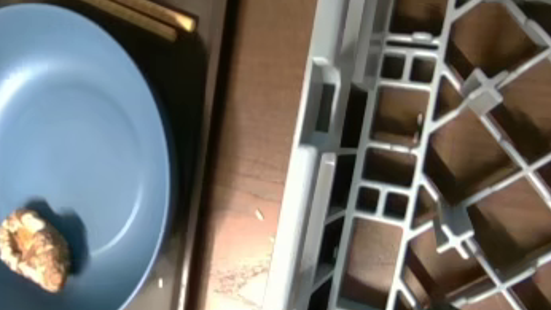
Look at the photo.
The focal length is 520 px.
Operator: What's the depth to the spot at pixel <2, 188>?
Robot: around 342mm
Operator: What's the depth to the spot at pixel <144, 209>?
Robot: around 312mm
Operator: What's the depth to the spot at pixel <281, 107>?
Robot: around 296mm
